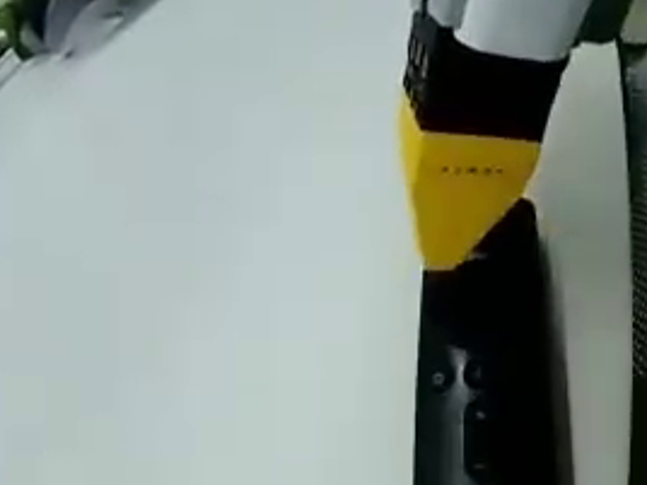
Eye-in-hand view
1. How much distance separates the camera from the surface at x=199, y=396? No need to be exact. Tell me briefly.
I'd say 6 inches.
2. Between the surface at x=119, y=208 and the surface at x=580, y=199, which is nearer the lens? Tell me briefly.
The nearer one is the surface at x=580, y=199.
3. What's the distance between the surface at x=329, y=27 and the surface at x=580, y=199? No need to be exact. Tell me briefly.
approx 8 inches
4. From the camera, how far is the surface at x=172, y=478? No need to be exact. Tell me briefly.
6 inches or so.
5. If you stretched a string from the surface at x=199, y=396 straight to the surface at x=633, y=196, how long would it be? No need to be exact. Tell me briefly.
7 inches
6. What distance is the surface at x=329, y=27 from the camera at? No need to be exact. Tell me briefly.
The surface at x=329, y=27 sits about 12 inches away.
